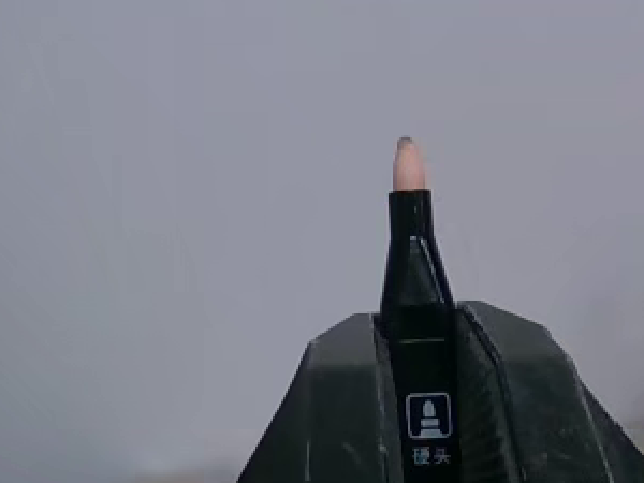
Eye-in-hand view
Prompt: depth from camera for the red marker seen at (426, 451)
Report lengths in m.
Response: 0.089 meters.

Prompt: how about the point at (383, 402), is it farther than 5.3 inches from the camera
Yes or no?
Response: No.

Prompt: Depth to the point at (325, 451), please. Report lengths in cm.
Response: 7.0 centimeters.

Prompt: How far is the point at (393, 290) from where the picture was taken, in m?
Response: 0.097 meters.

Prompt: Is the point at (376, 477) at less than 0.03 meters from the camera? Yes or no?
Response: No.

